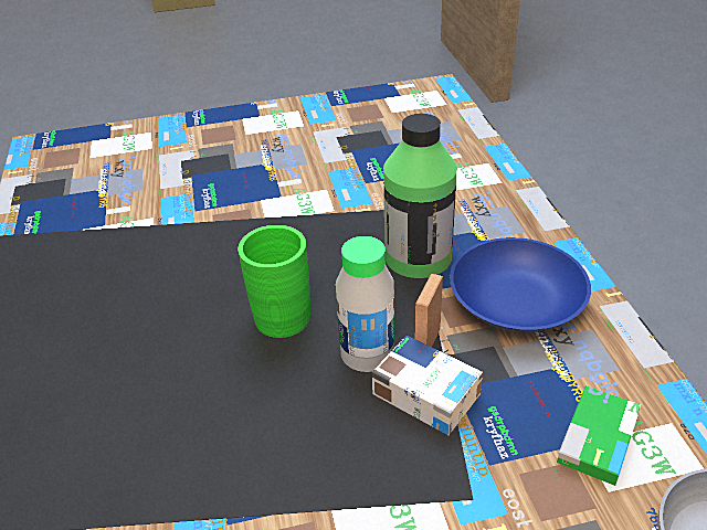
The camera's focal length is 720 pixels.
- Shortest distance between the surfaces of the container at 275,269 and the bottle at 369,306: 3.4 centimeters
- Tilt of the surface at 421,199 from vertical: 0°
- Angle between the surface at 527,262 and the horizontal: 37°
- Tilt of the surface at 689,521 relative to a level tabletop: 0°
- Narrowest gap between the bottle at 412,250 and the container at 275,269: 8.3 centimeters
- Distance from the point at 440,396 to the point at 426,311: 6.3 centimeters
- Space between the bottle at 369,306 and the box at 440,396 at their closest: 0.7 centimeters
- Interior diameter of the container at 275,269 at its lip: 4.4 centimeters
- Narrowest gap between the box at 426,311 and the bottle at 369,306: 1.6 centimeters
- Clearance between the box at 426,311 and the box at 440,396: 0.4 centimeters
